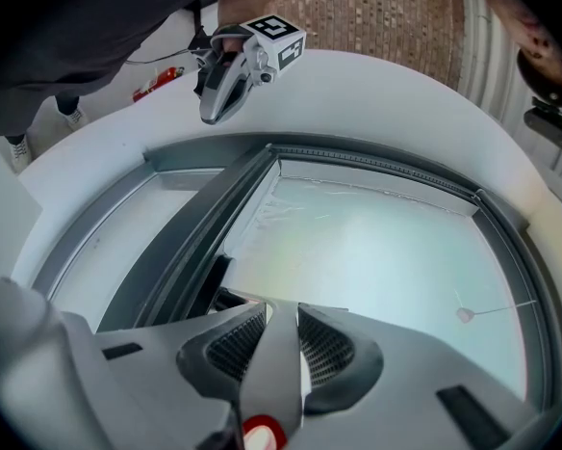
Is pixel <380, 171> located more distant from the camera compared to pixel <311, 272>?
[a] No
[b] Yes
[b]

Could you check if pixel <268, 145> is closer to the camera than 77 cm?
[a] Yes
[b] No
[a]

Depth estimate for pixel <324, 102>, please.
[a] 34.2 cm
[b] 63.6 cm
[a]

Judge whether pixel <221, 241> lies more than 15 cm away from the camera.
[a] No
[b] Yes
[b]

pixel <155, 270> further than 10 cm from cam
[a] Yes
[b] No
[a]

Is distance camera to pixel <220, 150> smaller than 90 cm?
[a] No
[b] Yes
[b]

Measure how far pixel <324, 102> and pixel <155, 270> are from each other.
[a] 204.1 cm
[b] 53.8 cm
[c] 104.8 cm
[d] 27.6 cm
[b]

